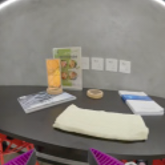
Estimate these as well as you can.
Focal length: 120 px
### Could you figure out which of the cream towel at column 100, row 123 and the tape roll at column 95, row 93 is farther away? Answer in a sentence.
Between the tape roll at column 95, row 93 and the cream towel at column 100, row 123, the one that lies farther from the camera is the tape roll.

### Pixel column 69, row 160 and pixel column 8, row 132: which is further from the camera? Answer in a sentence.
Measured from the camera, the farther of pixel column 69, row 160 and pixel column 8, row 132 is pixel column 69, row 160.

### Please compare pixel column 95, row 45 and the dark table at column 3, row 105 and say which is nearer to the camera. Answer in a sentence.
Of pixel column 95, row 45 and the dark table at column 3, row 105, the camera is closer to the dark table at column 3, row 105.

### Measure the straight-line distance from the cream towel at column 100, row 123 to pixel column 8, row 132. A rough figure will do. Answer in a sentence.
Pixel column 8, row 132 lies at a distance from the cream towel at column 100, row 123 of about 0.36 meters.

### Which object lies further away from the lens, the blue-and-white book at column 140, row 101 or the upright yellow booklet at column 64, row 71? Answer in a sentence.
Seen from the camera, of the blue-and-white book at column 140, row 101 and the upright yellow booklet at column 64, row 71 the further one is the upright yellow booklet.

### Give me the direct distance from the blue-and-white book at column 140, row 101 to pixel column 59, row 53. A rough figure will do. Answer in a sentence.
The direct distance between the blue-and-white book at column 140, row 101 and pixel column 59, row 53 works out to 0.63 meters.

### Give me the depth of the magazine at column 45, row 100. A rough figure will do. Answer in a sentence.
In this image, the depth of the magazine at column 45, row 100 is roughly 0.62 meters.

